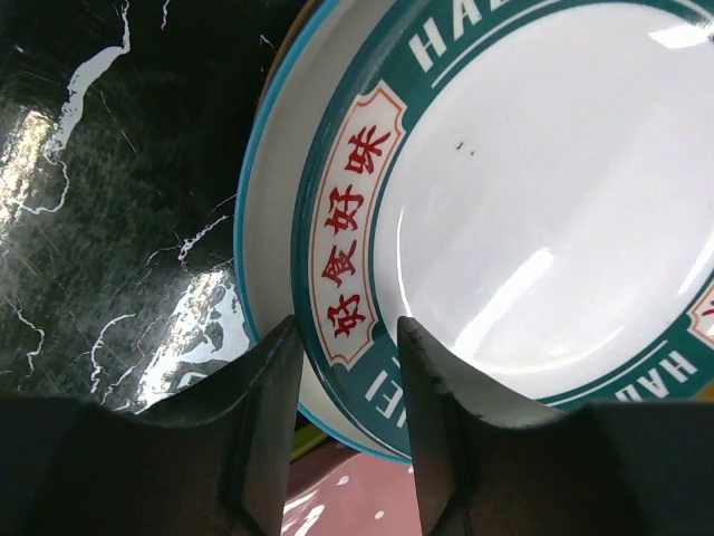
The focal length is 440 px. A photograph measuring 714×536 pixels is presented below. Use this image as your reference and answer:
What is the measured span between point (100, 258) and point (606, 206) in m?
0.205

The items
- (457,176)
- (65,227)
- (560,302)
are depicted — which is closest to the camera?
(457,176)

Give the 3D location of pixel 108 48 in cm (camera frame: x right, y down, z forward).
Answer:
(-8.9, -7.9, 15.2)

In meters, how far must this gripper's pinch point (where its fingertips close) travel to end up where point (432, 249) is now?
0.038

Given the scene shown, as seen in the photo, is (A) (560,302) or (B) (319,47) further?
(A) (560,302)

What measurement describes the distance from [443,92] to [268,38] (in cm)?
8.8

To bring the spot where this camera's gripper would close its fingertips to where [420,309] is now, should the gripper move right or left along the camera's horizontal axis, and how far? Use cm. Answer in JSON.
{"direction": "right", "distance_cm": 2.4}

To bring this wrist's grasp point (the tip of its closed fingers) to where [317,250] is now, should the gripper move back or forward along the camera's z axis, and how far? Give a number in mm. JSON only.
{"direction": "back", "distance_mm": 24}

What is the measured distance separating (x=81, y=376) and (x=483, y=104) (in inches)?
7.53

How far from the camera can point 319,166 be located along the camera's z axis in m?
0.115

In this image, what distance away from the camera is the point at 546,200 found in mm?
164

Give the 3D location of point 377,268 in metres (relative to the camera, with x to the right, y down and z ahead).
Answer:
(0.006, -0.001, 0.141)

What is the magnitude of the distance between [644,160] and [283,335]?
154mm

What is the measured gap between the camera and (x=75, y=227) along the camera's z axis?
0.166m

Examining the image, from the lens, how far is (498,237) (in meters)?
0.162

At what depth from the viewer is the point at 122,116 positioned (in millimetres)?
161

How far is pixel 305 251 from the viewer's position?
0.404ft

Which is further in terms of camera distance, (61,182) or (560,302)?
(560,302)

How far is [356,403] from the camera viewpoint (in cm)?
14.9

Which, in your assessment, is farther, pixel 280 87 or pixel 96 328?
pixel 96 328

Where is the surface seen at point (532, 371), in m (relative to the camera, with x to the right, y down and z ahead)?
(0.076, 0.043, 0.188)

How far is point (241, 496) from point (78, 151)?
0.148 meters

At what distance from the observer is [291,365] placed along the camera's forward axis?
11.9 centimetres

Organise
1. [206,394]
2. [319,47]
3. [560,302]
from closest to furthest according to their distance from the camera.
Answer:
[206,394] < [319,47] < [560,302]

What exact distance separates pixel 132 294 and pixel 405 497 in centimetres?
19.0

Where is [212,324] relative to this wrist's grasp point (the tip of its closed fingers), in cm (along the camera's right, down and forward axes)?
(-6.6, 0.5, 5.2)

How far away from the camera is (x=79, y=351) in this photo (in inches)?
7.12
